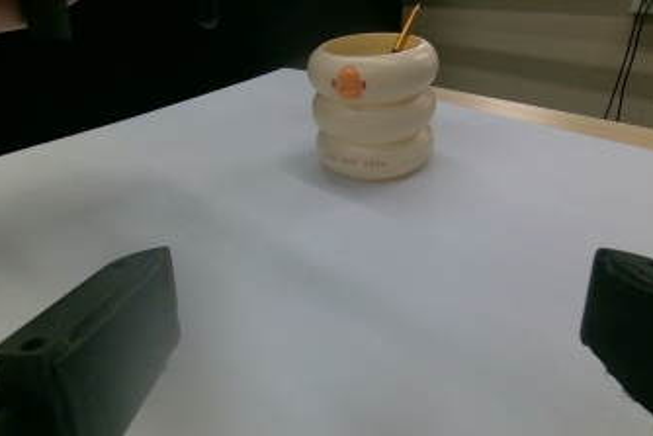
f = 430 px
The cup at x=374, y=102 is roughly 9.6 cm across.
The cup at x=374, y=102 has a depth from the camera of 30.7 cm.
